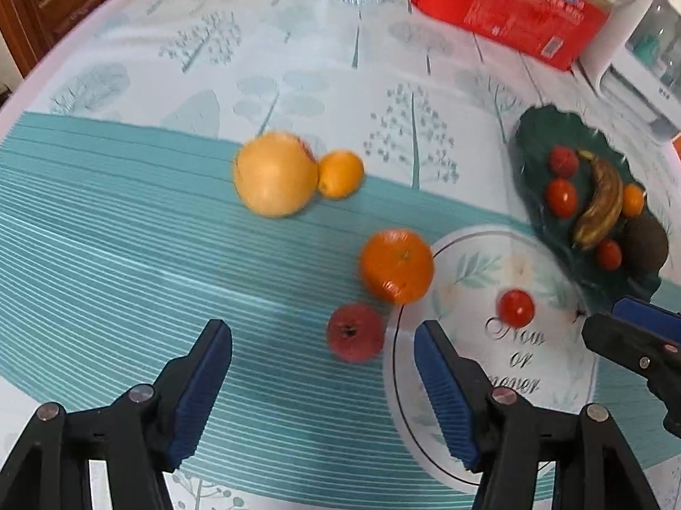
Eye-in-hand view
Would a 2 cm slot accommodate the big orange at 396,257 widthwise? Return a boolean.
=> false
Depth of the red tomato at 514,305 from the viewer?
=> approximately 20.3 cm
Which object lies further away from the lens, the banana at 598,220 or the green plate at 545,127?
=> the green plate
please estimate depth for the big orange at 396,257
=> approximately 19.1 cm
